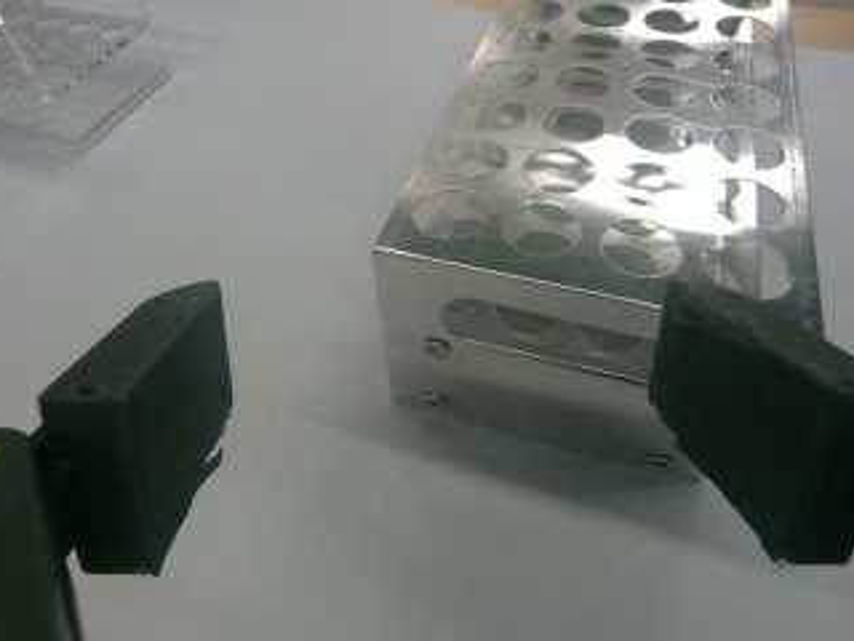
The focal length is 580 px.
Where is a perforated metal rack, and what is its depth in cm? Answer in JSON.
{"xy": [609, 174], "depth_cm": 15.7}
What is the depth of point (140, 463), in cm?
7.1
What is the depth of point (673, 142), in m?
0.164
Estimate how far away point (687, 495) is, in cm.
17.5
